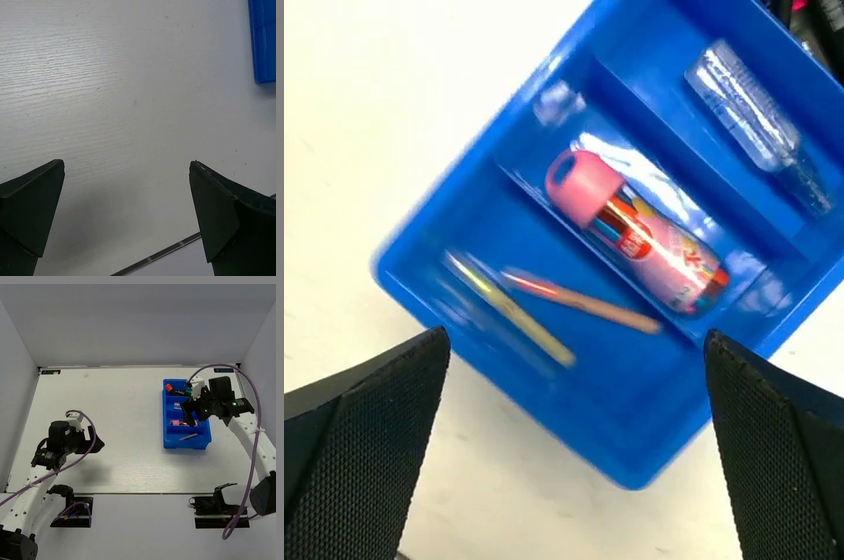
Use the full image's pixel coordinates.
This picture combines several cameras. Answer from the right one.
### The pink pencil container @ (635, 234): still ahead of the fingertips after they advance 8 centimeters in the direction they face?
yes

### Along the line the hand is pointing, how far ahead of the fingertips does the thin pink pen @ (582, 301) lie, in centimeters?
about 11.6 centimeters

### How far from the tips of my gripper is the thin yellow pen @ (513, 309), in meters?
about 0.183 meters

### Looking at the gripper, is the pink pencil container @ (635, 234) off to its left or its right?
right

